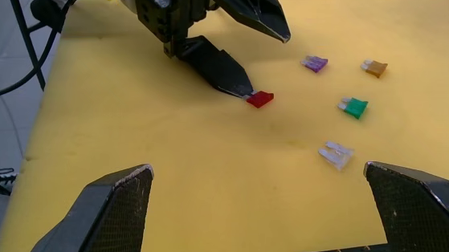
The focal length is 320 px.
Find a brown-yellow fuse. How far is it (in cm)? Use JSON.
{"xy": [371, 67], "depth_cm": 26.2}
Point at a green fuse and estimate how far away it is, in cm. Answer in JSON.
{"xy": [352, 106], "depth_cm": 23.1}
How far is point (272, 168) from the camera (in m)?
0.19
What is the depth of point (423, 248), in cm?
7.4
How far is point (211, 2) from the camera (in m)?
0.22
